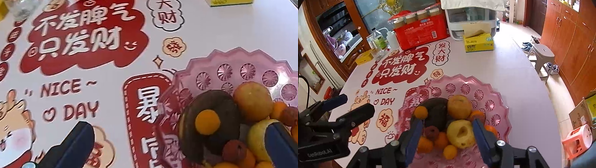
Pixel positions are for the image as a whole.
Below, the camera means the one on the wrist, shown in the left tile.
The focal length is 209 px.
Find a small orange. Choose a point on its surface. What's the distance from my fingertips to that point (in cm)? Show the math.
Where the fingertips would meet: at (176, 120), depth ≈ 13.1 cm
Small orange: at (207, 122), depth ≈ 25.6 cm
Ahead = object depth − fingertip depth = 25.6 − 13.1 = 12.5 cm
Right of the fingertips ≈ 3.9 cm
Down from the fingertips ≈ 3.7 cm
Total distance = √(ahead² + right² + down²) = √(12.5² + 3.9² + 3.7²) = 13.6 cm
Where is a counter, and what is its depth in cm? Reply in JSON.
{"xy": [246, 25], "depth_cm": 49.7}
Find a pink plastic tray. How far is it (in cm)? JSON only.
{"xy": [249, 59], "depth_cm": 35.0}
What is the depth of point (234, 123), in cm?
28.1
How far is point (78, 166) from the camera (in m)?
0.09
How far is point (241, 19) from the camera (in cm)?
51.0
